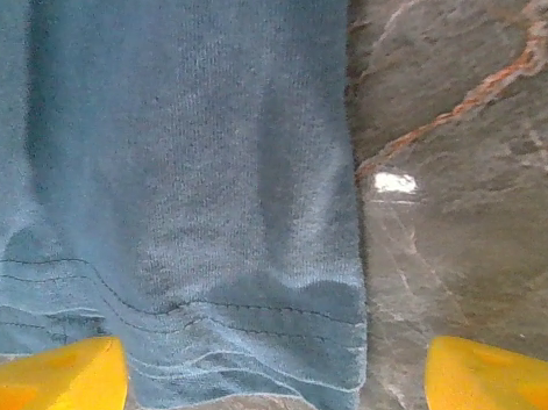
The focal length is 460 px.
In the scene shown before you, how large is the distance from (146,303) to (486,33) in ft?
0.305

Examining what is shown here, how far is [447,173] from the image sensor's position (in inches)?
3.22

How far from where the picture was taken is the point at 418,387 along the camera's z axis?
0.363 feet

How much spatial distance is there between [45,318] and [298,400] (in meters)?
0.085

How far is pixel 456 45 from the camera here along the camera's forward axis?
2.79 inches

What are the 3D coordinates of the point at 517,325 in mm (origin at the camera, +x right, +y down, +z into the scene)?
(49, 24, 92)

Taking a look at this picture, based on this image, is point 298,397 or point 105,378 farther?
point 298,397

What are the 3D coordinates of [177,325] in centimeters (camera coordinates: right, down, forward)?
(-2.4, 3.0, 11.3)

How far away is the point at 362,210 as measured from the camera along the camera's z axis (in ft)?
0.304

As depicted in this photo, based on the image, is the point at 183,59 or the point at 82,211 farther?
the point at 82,211

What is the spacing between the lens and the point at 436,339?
0.297 feet

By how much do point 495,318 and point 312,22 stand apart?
0.225 ft

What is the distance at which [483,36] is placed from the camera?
2.70 inches

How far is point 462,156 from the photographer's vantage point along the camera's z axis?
0.079 meters

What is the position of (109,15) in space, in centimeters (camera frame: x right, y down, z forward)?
(-3.3, -3.9, 9.1)

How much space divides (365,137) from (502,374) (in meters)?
0.046

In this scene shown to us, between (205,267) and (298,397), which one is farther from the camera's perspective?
(298,397)

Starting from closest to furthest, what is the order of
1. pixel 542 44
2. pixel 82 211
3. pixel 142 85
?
pixel 542 44
pixel 142 85
pixel 82 211

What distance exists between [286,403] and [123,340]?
0.050m

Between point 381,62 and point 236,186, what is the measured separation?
37 millimetres

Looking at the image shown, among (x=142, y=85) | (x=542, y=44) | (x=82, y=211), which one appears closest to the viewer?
(x=542, y=44)

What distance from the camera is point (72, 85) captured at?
0.102m

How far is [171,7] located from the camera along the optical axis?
0.082m
